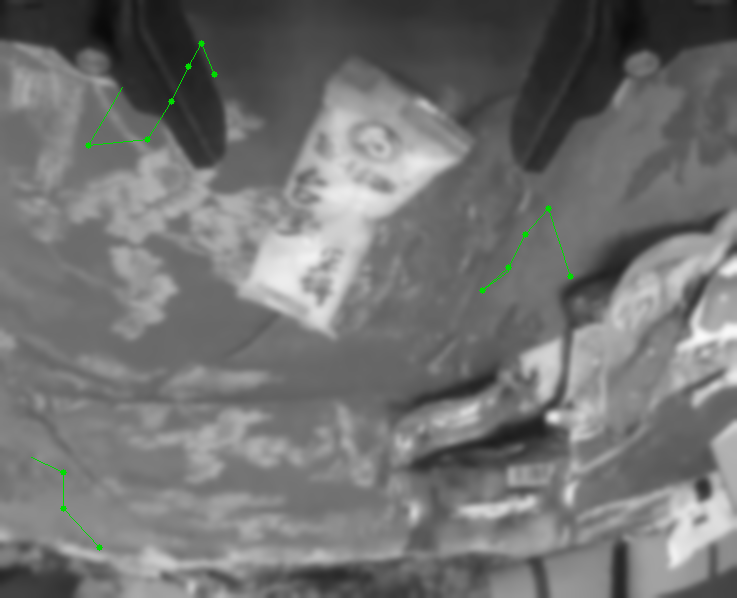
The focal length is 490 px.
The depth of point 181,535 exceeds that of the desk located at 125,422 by eighteen centimetres.
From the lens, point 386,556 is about eighty-nine centimetres away.
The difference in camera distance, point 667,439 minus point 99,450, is thirteen centimetres.
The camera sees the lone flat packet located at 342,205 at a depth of sixteen centimetres.
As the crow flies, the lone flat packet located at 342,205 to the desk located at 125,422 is twenty-one centimetres.
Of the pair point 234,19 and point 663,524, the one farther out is point 663,524.
